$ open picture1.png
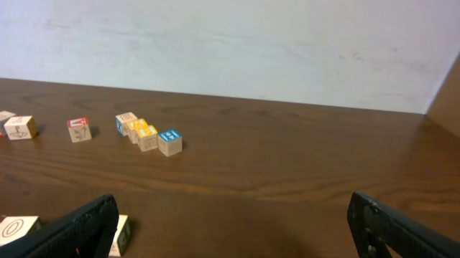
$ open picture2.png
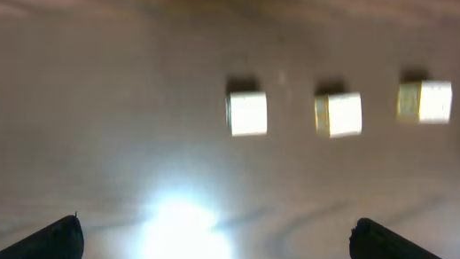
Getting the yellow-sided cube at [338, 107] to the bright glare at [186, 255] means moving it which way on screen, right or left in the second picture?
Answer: Left.
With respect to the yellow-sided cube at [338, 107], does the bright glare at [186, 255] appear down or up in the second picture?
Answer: Down.
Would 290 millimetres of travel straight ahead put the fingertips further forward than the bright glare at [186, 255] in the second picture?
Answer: Yes.
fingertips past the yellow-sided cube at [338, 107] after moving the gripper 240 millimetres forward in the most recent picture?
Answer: Yes.
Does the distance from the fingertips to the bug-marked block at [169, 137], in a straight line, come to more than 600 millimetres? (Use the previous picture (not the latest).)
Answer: No.
